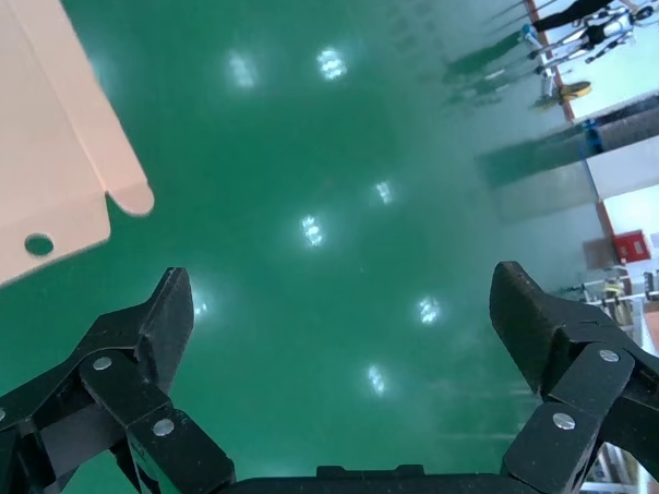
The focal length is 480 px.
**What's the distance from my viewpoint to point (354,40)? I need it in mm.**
Around 1073 millimetres

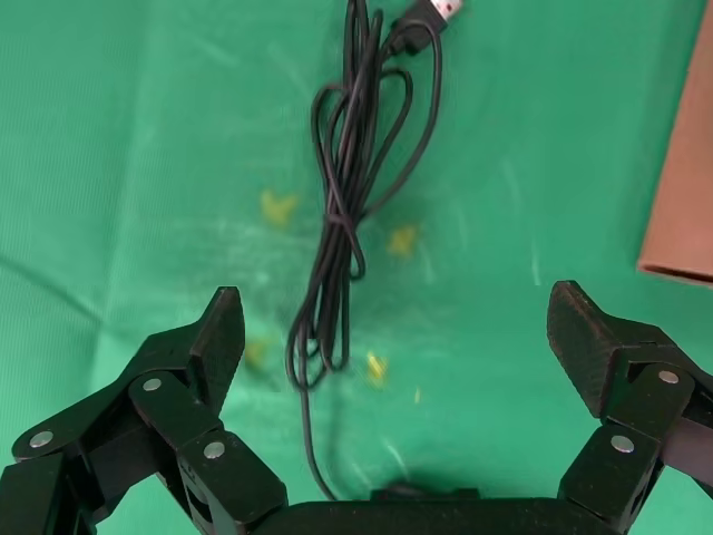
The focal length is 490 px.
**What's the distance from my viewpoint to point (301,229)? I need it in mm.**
Around 193 millimetres

